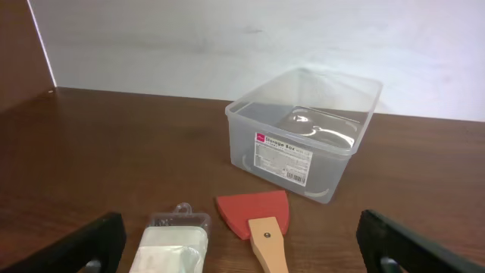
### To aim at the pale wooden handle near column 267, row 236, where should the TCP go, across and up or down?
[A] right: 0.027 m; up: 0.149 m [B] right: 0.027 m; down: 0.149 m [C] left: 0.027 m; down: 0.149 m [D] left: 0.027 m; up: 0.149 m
[B] right: 0.027 m; down: 0.149 m

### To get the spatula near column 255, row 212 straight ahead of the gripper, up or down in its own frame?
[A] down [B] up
[A] down

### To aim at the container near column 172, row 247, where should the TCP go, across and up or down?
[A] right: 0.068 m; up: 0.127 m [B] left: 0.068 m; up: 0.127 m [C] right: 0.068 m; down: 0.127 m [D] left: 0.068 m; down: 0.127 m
[D] left: 0.068 m; down: 0.127 m

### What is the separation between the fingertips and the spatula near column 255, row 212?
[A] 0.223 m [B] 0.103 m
[A] 0.223 m

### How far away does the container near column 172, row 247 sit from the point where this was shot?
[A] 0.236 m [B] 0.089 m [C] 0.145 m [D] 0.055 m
[A] 0.236 m

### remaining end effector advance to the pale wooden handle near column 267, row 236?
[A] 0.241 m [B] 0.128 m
[B] 0.128 m

